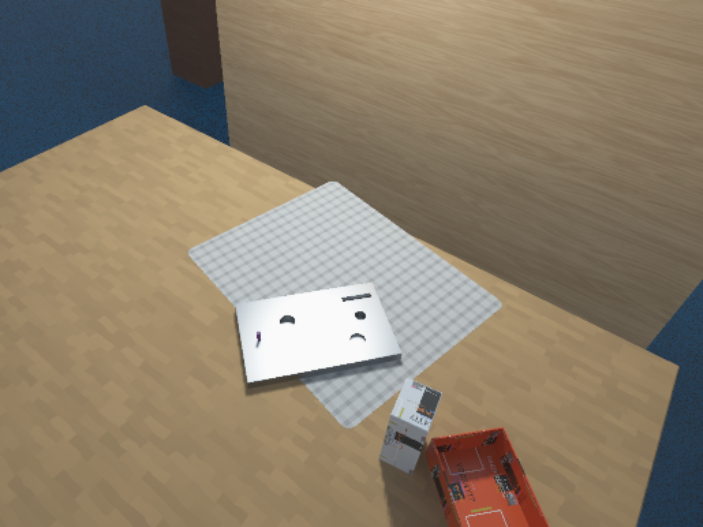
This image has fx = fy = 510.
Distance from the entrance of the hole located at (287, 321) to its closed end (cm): 1
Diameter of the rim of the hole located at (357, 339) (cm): 2
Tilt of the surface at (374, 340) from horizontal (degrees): 0
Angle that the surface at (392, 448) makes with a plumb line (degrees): 0
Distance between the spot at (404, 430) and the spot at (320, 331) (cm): 20
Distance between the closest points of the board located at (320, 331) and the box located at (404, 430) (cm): 8
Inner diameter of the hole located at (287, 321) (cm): 2
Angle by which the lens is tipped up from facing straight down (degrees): 44
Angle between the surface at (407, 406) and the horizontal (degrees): 0
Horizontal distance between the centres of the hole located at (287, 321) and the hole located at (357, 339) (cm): 10
